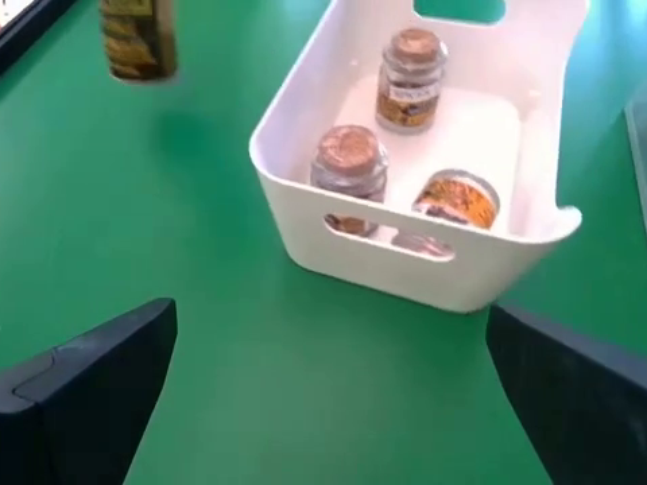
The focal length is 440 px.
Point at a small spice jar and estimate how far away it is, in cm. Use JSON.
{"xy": [414, 53], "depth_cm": 25.8}
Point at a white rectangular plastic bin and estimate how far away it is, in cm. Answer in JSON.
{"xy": [492, 139], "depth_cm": 29.4}
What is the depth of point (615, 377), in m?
0.068
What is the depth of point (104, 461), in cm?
7.6
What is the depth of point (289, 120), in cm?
22.5
